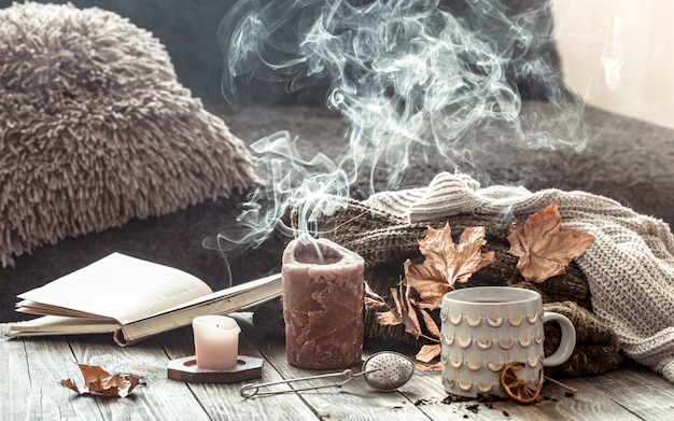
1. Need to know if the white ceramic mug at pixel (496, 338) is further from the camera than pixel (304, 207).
no
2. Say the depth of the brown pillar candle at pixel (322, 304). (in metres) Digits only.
1.332
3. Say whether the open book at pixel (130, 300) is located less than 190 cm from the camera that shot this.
yes
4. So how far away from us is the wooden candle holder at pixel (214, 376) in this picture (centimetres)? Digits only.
129.7
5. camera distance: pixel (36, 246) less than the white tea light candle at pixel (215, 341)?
no
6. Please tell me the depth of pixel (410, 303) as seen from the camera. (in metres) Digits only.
1.395
